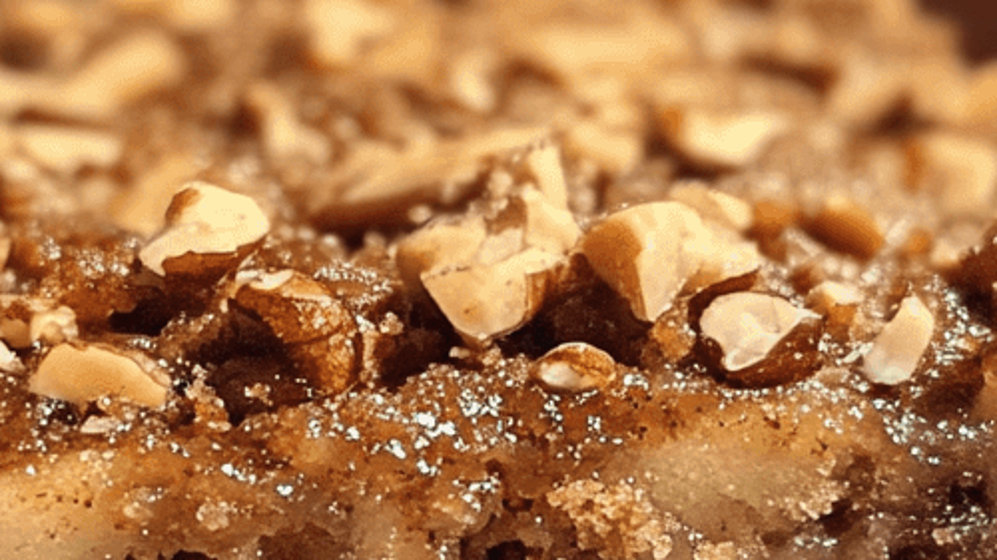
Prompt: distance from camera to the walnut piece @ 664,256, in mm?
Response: 173 mm.

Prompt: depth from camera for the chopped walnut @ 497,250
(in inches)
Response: 6.9 in.

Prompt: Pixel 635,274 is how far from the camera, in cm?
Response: 17.2 cm.

